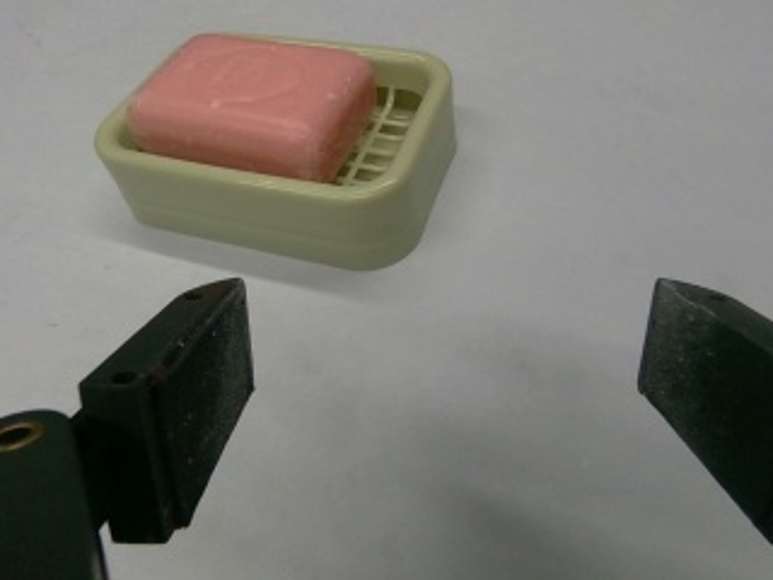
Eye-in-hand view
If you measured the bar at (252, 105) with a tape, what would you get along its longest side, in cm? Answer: approx. 8.0cm
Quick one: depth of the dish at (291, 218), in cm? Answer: approx. 17.4cm
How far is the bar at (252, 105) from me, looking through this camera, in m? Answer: approx. 0.174m
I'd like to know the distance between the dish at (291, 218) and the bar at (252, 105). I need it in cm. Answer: approx. 4.0cm
